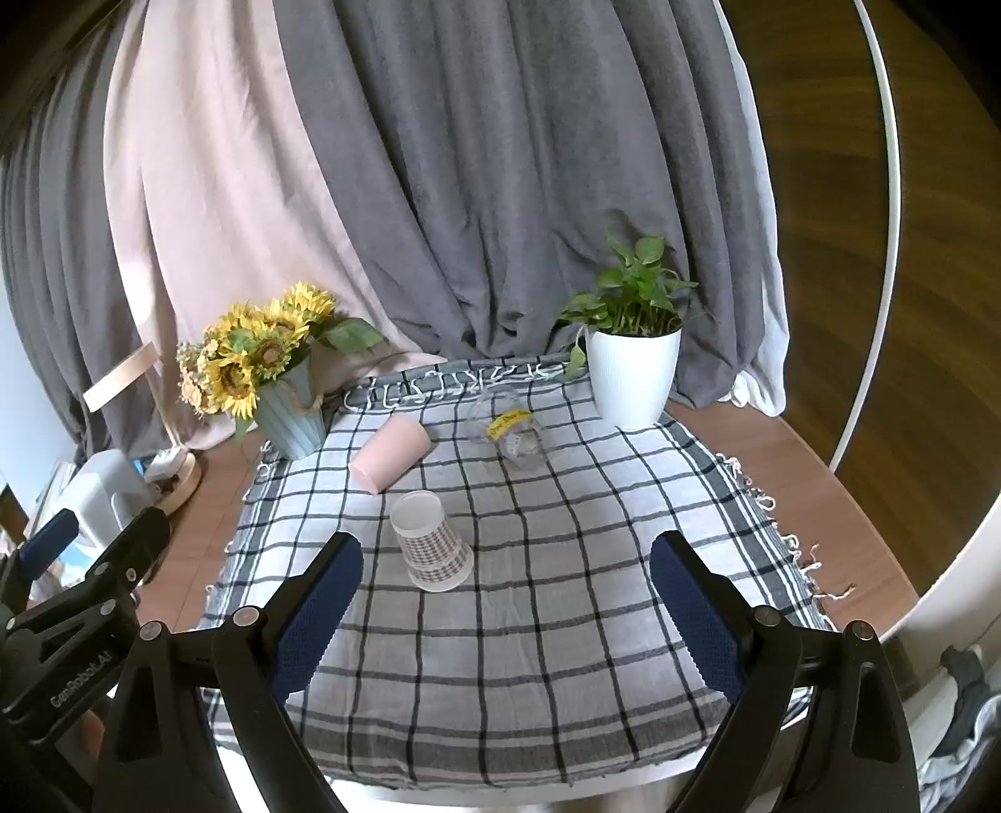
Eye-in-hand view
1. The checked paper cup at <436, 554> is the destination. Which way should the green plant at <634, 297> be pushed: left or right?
left
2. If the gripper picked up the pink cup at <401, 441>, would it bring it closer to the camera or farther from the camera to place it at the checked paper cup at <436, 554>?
closer
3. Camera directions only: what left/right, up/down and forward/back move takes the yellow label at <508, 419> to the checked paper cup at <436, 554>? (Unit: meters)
left by 0.072, down by 0.134, back by 0.150
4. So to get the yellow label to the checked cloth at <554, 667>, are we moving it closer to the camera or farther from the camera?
closer
